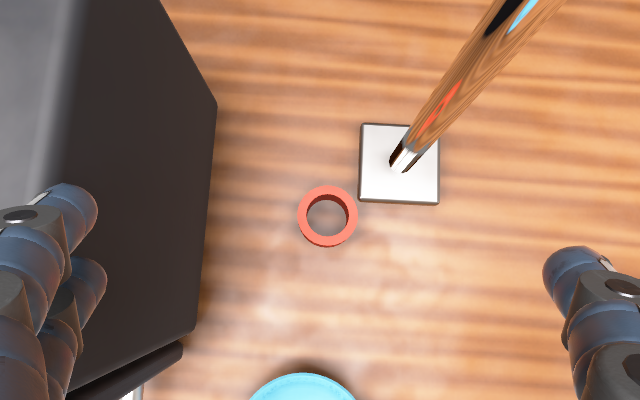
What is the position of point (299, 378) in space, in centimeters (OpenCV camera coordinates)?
(-1.5, 13.4, 32.0)

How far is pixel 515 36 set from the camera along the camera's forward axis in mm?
153

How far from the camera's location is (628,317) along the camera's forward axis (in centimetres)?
9.0

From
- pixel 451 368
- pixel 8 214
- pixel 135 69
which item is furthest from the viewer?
pixel 451 368

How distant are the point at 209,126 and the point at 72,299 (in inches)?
10.15

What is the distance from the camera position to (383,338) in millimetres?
350

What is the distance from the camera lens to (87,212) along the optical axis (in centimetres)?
11.6

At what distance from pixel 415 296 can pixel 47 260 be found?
1.012 feet

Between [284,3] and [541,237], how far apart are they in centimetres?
31.2

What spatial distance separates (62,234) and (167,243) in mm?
169

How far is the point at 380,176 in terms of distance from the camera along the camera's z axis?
36.1 centimetres

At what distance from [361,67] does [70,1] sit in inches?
10.64

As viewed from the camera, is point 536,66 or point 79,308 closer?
point 79,308

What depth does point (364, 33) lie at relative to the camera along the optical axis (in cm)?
39.6

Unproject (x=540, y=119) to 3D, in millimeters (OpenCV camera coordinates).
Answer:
(198, -72, 384)

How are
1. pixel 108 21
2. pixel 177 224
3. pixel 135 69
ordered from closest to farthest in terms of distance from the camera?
pixel 108 21 < pixel 135 69 < pixel 177 224

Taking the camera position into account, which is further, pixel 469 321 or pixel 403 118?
pixel 403 118

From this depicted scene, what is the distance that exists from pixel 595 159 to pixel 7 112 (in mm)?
421

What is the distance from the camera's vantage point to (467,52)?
0.179 metres

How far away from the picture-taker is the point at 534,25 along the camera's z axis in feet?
0.478

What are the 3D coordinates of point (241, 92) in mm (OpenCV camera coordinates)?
(-70, -97, 384)

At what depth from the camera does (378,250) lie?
362mm

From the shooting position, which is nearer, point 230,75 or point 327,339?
point 327,339
